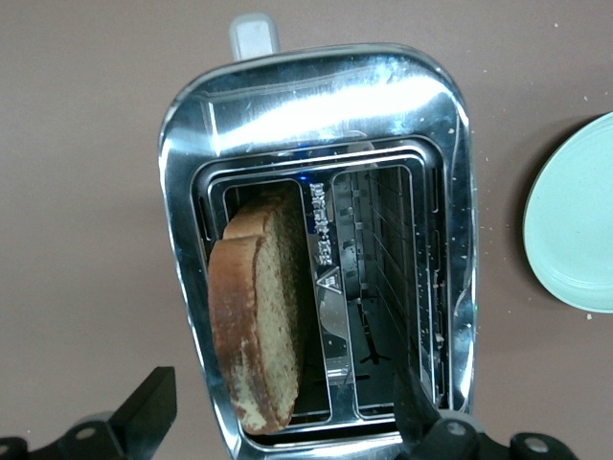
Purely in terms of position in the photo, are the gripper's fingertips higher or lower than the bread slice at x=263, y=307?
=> Lower.
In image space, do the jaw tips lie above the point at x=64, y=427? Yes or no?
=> Yes.
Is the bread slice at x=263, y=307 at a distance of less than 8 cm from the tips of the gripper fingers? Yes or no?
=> Yes.
